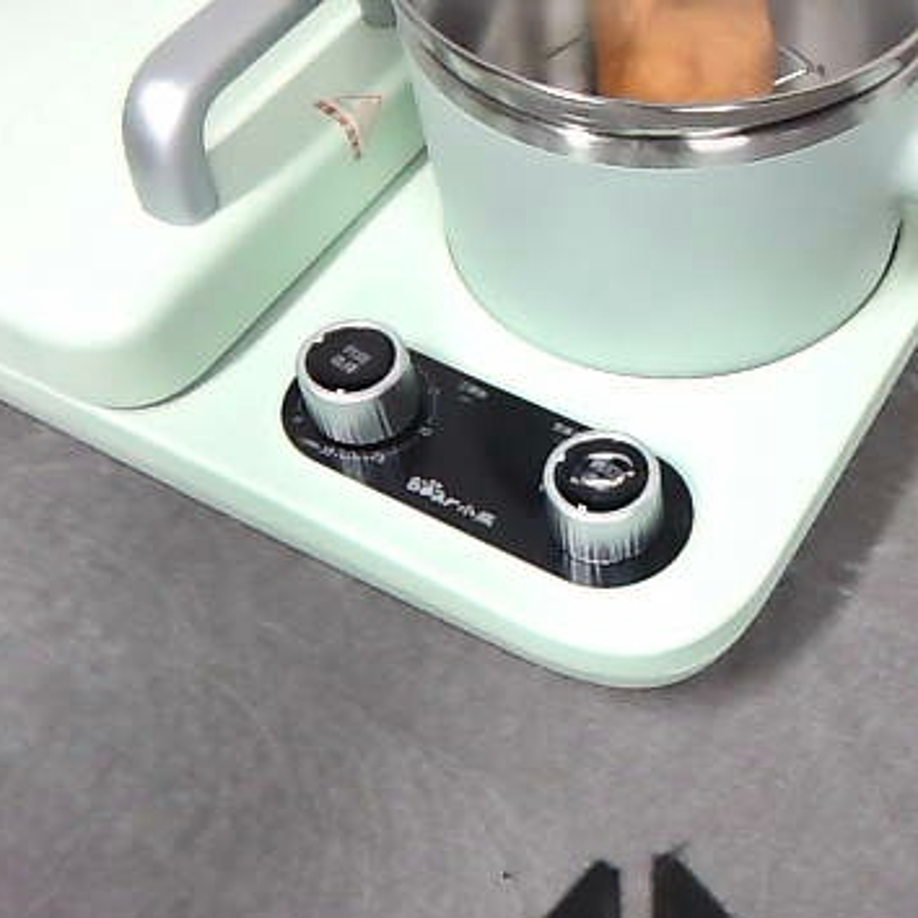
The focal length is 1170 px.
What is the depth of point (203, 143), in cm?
34.4
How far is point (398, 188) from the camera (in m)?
0.409
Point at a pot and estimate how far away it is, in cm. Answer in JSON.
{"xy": [647, 239], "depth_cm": 31.7}
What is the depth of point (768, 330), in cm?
35.4
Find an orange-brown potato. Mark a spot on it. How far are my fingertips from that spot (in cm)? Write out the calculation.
Where the fingertips would meet: pixel (639, 899), depth ≈ 12.3 cm
Orange-brown potato: pixel (665, 50), depth ≈ 32.3 cm
Ahead = object depth - fingertip depth = 32.3 - 12.3 = 20.0 cm
Right of the fingertips ≈ 0.9 cm
Down from the fingertips ≈ -18.6 cm
Total distance = sqrt(ahead^2 + right^2 + down^2) = sqrt(20.0^2 + 0.9^2 + (-18.6)^2) = 27.3 cm
